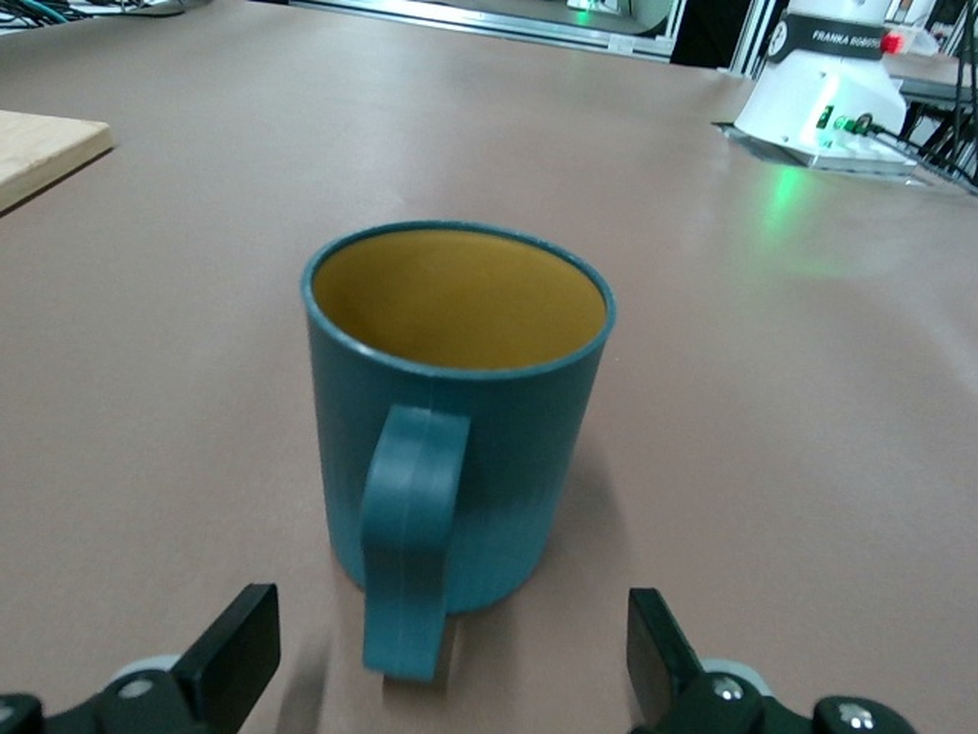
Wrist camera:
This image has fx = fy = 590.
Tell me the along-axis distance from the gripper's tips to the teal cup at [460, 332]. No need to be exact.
2 inches
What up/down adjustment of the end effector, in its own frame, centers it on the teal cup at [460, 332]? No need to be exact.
3 inches up
